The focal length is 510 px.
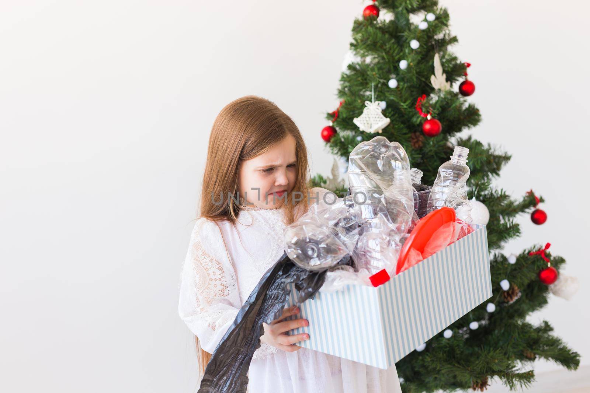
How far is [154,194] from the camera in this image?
203 cm

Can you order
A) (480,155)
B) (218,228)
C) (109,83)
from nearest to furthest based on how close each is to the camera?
(218,228) → (480,155) → (109,83)

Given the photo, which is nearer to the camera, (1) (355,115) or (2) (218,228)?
(2) (218,228)

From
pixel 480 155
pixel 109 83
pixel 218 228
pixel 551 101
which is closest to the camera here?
pixel 218 228

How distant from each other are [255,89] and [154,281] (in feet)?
2.95

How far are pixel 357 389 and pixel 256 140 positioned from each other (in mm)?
595

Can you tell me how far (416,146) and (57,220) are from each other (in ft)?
4.38

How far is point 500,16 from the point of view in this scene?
2295 millimetres

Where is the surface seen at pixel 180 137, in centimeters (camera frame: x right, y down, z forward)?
(-46, -24, 204)

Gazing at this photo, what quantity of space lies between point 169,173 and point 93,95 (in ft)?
1.33

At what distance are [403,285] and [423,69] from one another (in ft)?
3.28

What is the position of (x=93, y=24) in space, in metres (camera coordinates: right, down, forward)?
(-0.75, -0.64, 1.88)

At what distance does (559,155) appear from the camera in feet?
7.84

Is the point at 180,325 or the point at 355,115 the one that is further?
the point at 180,325

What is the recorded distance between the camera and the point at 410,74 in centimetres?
159

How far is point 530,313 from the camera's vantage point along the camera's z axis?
217cm

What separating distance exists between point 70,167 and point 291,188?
1.07 m

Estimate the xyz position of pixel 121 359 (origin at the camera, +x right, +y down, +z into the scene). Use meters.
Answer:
(-0.71, 0.67, 2.08)

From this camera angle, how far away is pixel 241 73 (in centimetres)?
211

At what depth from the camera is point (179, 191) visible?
2.06 metres

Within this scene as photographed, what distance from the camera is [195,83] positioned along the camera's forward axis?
6.72ft

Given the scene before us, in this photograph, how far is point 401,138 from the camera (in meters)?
1.63
